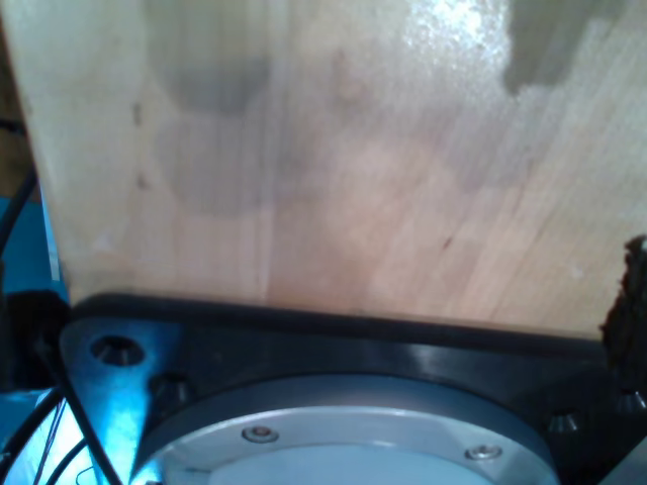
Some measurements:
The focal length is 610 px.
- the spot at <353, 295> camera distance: 132 millimetres
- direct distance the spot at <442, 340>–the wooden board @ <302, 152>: 56 millimetres
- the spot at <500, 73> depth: 95 millimetres
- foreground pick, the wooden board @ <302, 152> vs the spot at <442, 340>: the wooden board @ <302, 152>
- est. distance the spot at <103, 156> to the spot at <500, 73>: 67 millimetres
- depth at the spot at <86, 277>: 129 millimetres
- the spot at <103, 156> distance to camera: 107 millimetres
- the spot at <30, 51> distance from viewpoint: 94 millimetres
